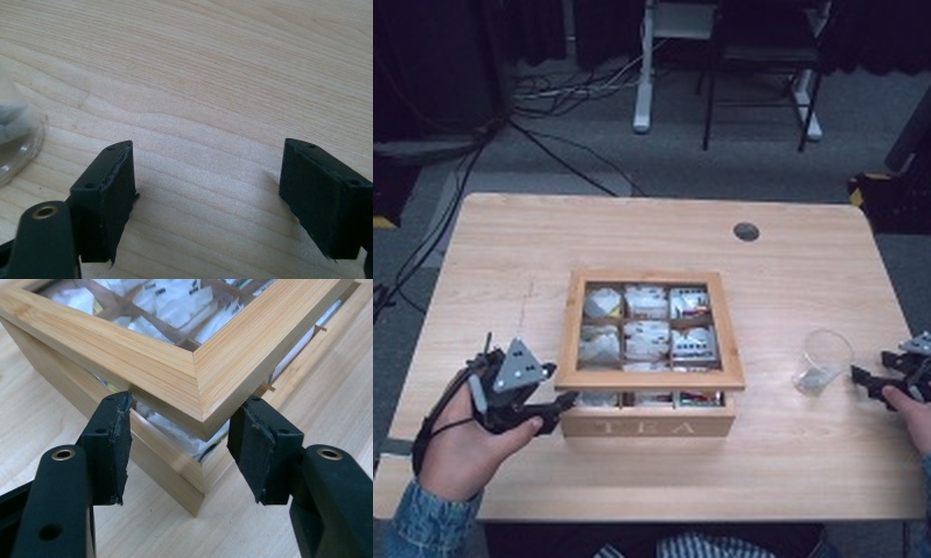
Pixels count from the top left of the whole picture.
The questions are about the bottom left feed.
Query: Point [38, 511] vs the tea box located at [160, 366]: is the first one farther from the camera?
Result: no
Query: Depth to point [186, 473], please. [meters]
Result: 0.133m
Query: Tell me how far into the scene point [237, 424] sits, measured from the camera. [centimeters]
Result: 10.2cm
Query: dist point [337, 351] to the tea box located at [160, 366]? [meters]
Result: 0.248m
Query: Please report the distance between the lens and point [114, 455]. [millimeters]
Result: 79mm
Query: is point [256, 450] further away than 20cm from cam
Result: no
